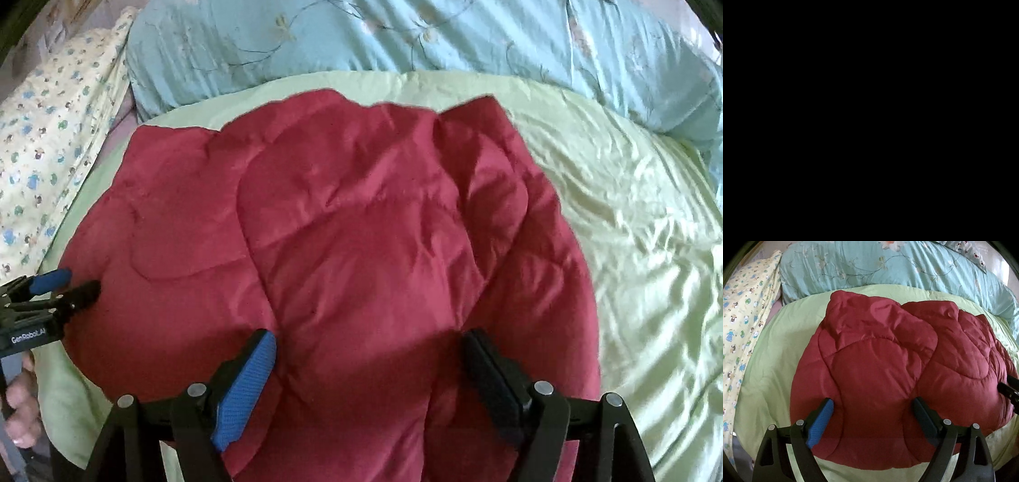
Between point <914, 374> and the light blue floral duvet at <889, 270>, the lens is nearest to point <914, 374>.
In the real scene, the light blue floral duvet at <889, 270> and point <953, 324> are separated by 14.5 in, point to point.
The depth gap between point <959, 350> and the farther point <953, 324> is 1.5 in.
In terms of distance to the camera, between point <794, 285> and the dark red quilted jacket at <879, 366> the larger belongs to point <794, 285>.
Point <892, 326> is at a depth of 7.1 in.
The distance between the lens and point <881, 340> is 6.4 in.
